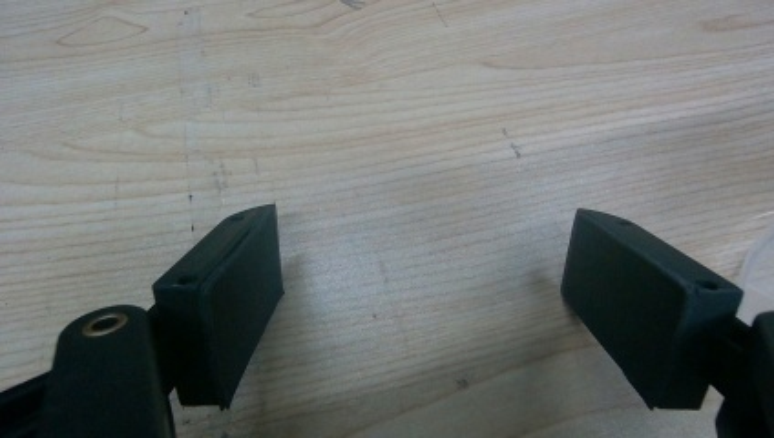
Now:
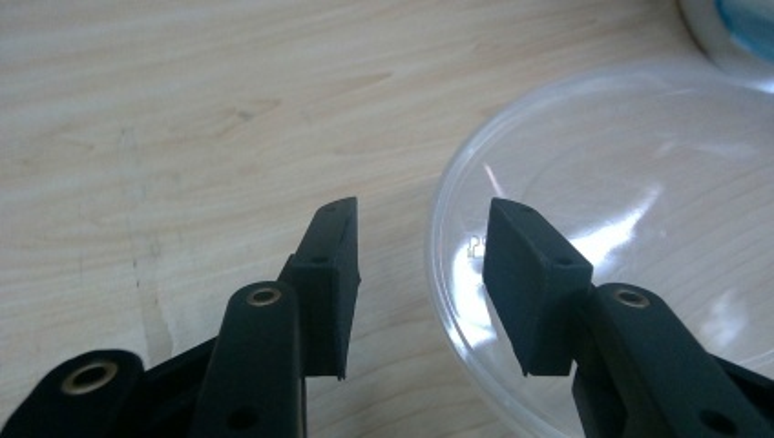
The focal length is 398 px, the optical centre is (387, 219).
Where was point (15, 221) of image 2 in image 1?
[38, 118]
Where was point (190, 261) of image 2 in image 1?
[270, 202]
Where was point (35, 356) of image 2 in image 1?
[45, 317]
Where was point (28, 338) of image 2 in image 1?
[38, 288]
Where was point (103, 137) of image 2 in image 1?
[159, 17]
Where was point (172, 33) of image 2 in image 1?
out of view
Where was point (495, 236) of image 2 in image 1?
on the gripper
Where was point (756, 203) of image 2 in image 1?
out of view
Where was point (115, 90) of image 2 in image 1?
out of view
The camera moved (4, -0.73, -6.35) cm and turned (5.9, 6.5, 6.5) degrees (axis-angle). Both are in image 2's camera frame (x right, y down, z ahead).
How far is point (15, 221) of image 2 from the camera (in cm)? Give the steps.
Match in image 1: (38, 118)
Lens distortion: small
With the camera's turn undone = (38, 118) rotated by (-5.9, -6.5, -6.5) degrees = (-52, 198)
Disparity in x = -52 − 15 = -67 px
Pixels from centre = -52 − 387 = -439 px
Depth = (focal length × move right − pixels from centre × move ahead) / disparity = (398 × 4 − (-439) × (-6.35)) / (-67) = (1592 − 2787.65) / (-67) = -1195.65 / (-67) = 17.8 cm
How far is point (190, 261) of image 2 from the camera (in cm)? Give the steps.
Match in image 1: (270, 202)
Lens distortion: small
With the camera's turn undone = (270, 202) rotated by (-5.9, -6.5, -6.5) degrees = (220, 260)
Disparity in x = 220 − 190 = 30 px
Pixels from centre = 220 − 387 = -167 px
Depth = (focal length × move right − pixels from centre × move ahead) / disparity = (398 × 4 − (-167) × (-6.35)) / 30 = (1592 − 1060.45) / 30 = 531.55 / 30 = 17.7 cm
